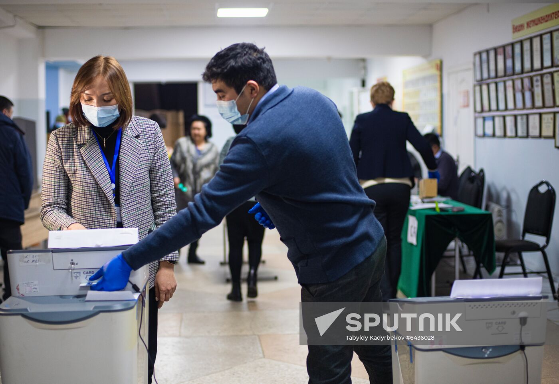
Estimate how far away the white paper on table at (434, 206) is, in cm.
432.8
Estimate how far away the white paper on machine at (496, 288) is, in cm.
183.7
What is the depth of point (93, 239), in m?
1.66
